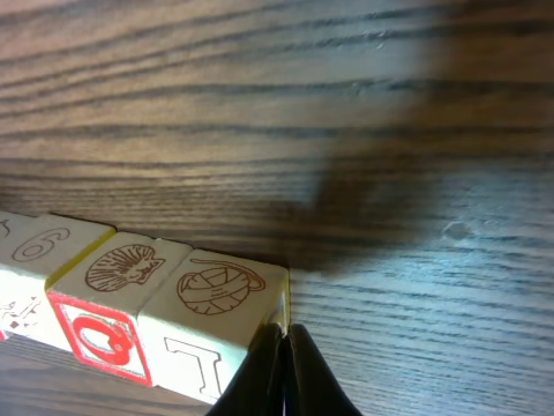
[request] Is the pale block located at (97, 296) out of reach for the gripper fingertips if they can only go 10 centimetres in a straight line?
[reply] No
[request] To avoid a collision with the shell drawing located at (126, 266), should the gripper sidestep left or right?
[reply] Right
